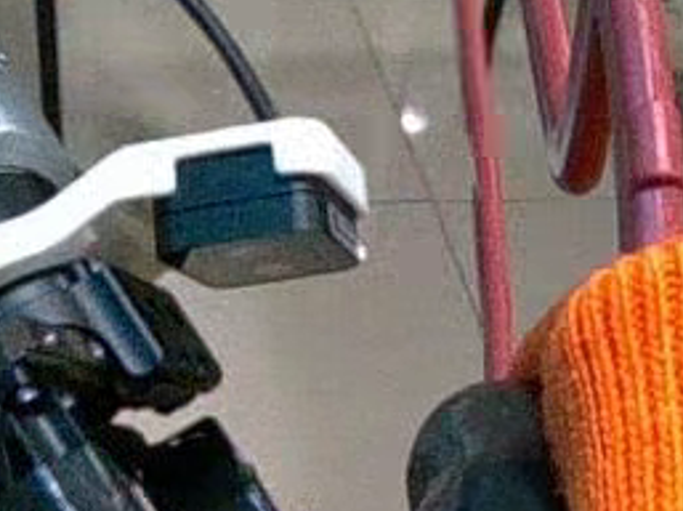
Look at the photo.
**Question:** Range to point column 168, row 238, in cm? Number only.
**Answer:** 24.5

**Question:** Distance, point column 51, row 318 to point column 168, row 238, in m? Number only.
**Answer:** 0.030

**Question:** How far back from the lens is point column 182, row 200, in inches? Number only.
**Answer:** 9.6

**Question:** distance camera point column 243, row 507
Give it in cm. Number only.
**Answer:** 24.7

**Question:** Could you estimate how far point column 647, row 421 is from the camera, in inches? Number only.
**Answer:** 2.5

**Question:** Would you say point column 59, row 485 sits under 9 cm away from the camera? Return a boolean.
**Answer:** False

